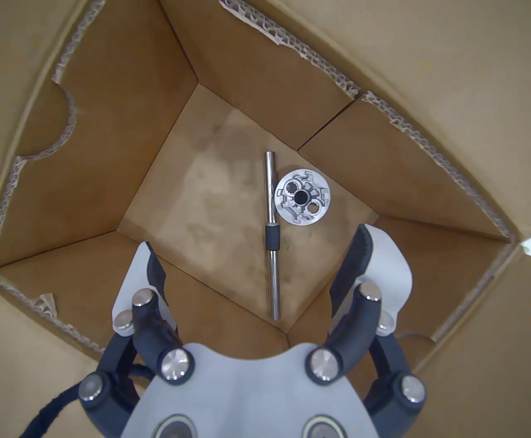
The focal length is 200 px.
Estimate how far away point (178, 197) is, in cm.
26.8
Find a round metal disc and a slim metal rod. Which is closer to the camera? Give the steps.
Round metal disc: at (302, 203), depth ≈ 21.8 cm
Slim metal rod: at (271, 236), depth ≈ 25.9 cm
Compare the depths: 21.8 < 25.9
Answer: round metal disc
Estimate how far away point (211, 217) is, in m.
0.274
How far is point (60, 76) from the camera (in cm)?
10.8
